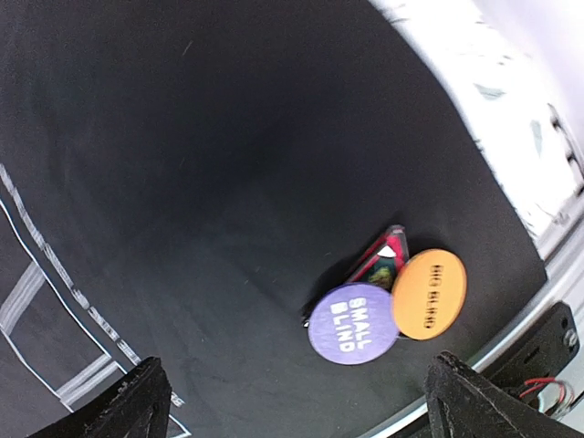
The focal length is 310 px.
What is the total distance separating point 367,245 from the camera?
15.2cm

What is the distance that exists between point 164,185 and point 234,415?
14.7cm

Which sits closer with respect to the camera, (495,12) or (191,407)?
(495,12)

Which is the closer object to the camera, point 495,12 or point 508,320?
point 495,12

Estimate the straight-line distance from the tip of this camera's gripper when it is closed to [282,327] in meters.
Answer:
0.066

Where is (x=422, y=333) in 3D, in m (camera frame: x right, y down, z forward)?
(0.068, 0.061, 0.146)

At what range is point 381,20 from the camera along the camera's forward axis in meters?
0.133

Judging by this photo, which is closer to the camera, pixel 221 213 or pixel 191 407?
pixel 221 213

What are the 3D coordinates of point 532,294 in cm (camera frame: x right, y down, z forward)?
(15.4, 5.0, 15.5)

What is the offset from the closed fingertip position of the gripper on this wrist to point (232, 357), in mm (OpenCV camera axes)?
(-36, 27, 69)

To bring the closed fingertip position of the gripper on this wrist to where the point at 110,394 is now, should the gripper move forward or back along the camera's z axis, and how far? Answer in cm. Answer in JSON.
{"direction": "back", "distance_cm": 2.8}

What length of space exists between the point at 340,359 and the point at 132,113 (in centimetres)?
16.7

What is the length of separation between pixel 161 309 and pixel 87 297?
0.053 meters

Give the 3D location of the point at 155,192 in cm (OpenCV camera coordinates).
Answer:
(-7.0, -1.2, 14.7)

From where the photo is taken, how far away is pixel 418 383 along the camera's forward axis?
0.545 feet

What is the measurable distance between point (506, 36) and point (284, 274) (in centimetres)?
18.9

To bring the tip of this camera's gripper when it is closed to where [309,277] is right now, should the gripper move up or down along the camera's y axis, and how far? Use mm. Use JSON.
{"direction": "up", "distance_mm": 22}

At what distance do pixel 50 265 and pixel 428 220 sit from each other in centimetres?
22.5

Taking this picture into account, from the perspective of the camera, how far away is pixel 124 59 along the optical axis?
135mm

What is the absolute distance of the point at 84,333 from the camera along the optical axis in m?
0.162

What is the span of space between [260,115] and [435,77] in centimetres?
9.2

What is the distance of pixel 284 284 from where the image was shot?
0.155 meters

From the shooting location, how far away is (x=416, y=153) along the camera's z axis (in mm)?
144

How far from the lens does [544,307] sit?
0.164 meters

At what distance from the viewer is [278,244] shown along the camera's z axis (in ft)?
0.497
